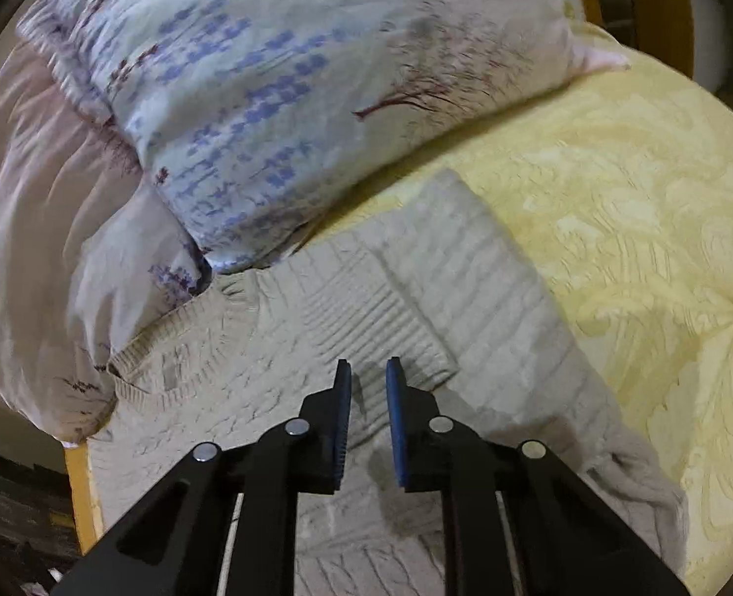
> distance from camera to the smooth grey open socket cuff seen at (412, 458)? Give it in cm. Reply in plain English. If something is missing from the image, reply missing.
missing
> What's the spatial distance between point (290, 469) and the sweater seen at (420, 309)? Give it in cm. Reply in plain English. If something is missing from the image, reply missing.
Straight line: 9.5 cm.
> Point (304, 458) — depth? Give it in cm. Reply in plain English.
Looks like 7.0 cm.
